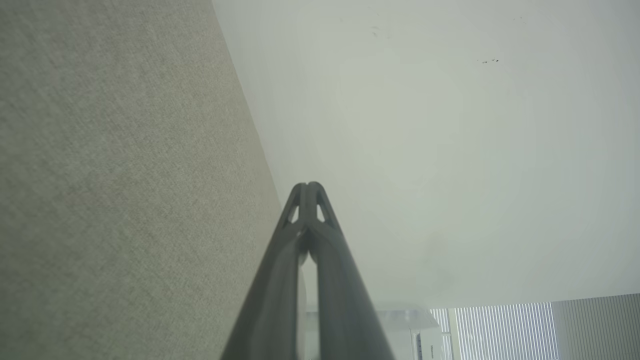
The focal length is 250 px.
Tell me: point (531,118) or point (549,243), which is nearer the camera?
point (531,118)
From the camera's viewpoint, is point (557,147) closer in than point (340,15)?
no
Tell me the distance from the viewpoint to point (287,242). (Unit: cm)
7.4 centimeters
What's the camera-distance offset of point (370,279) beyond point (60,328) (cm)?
92.6 centimeters
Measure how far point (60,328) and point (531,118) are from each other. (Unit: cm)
91.7 centimeters
